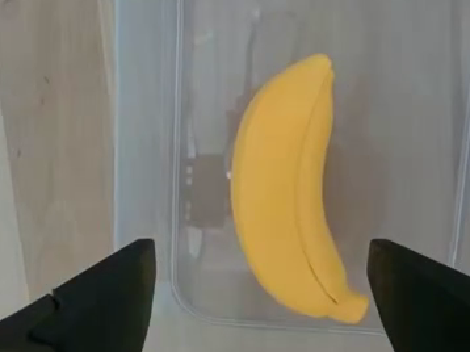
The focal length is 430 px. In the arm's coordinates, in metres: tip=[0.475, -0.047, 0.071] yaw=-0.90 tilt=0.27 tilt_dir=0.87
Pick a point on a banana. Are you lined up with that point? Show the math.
Banana: pixel (289, 247)
Spot straight below the gripper: (263, 239)
Gap right in the image ≈ 0.010 m
Gap up in the image ≈ -0.002 m
Image right, in the arm's axes = (cos(yaw), sin(yaw)) = (cos(-0.90), sin(-0.90)) = (0.622, -0.783)
Image up, in the arm's axes = (-sin(yaw), cos(yaw)) = (0.783, 0.622)
Move = gap right * image right + gap up * image up = 0.010 * (0.622, -0.783) + (-0.002) * (0.783, 0.622) = (0.005, -0.009) m
New position = tip + move = (0.475, -0.047) + (0.005, -0.009) = (0.480, -0.056) m
Distance to move = sqrt(0.005^2 + (-0.009)^2) = 0.010 m
Lined up (within 0.02 m)? 0.010 < 0.02, so yes
